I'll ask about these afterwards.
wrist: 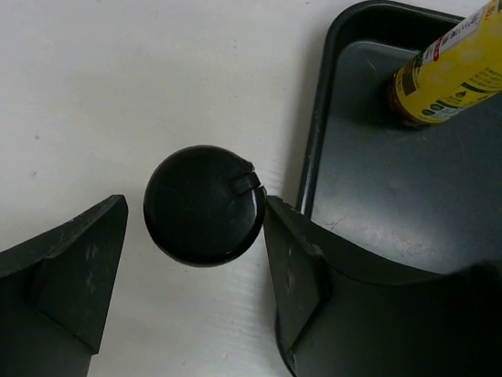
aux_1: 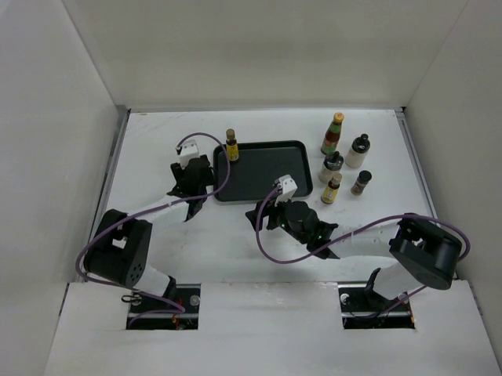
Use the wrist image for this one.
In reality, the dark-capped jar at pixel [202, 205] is 4.1 centimetres wide.
